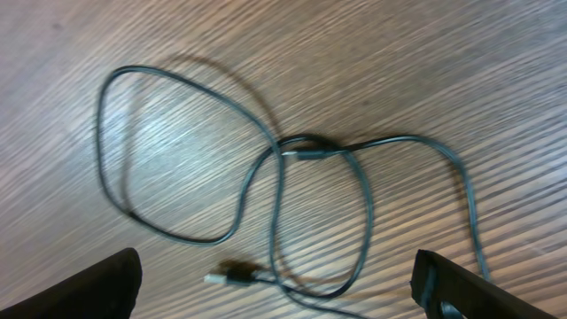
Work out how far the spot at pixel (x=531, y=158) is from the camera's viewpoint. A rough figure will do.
Approx. 15 cm
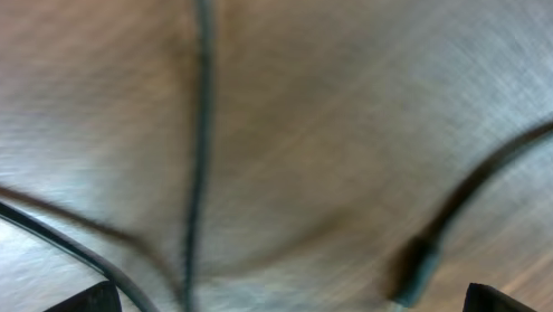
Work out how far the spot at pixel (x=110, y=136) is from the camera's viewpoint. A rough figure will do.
Approx. 9 cm
